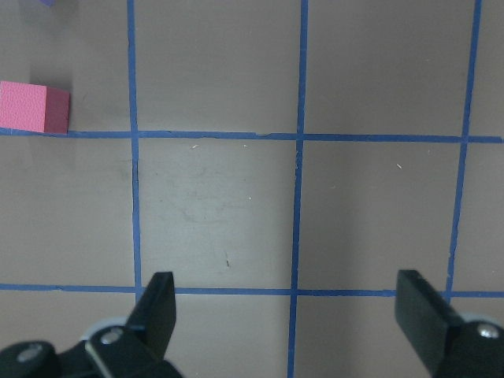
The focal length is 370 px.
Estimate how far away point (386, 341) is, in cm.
58.4
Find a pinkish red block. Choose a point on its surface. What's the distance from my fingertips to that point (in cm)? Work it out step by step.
Where the fingertips would meet: pixel (285, 277), depth ~ 15.9 cm
Pinkish red block: pixel (30, 106), depth ~ 46.7 cm
Forward = object depth - fingertip depth = 46.7 - 15.9 = 30.8 cm
Right of the fingertips ~ -30.2 cm
Down from the fingertips ~ -14.2 cm
Distance = sqrt(forward**2 + right**2 + down**2) = sqrt(30.8**2 + (-30.2)**2 + (-14.2)**2) = 45.4 cm
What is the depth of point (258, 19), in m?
0.509
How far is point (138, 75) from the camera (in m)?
0.520
